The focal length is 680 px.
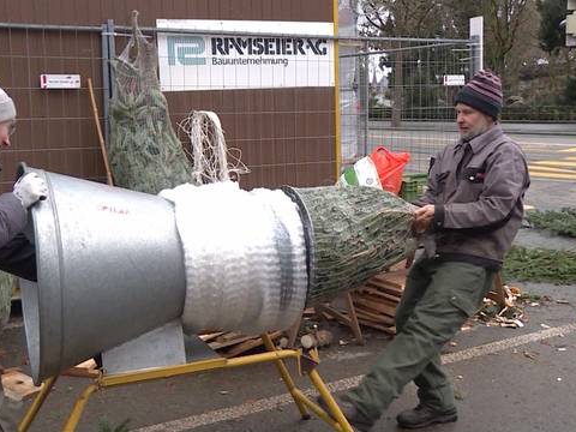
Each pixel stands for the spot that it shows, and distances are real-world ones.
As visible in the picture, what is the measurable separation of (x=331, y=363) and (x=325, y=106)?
3.01 metres

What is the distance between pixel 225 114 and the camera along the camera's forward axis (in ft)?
19.8

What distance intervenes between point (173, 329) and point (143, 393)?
5.15 feet

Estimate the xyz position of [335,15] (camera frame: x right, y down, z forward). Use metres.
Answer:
(0.45, -1.91, 6.45)

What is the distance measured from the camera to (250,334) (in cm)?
273

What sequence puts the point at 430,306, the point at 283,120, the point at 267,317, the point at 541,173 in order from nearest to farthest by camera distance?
1. the point at 267,317
2. the point at 430,306
3. the point at 283,120
4. the point at 541,173

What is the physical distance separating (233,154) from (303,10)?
1.48 metres

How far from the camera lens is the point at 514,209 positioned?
322 cm

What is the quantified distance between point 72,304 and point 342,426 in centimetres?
131

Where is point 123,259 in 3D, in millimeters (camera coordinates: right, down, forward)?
(-548, 146, 2250)

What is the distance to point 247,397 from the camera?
3.86 metres

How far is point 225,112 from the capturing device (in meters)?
6.04

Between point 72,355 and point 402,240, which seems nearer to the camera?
point 72,355

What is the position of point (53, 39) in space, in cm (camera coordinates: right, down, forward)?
(-182, -137, 523)

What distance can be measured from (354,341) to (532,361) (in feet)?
3.80

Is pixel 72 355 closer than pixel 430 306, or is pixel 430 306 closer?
pixel 72 355

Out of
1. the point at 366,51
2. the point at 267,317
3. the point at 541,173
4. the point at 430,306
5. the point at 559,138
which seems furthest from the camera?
the point at 559,138

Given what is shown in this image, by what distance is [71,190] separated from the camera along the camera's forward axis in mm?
2328

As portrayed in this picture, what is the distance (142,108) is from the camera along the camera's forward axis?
5.02 meters

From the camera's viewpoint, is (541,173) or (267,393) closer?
(267,393)

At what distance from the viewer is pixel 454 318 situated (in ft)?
10.4

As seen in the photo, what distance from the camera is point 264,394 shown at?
153 inches

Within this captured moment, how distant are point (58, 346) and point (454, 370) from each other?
9.12ft
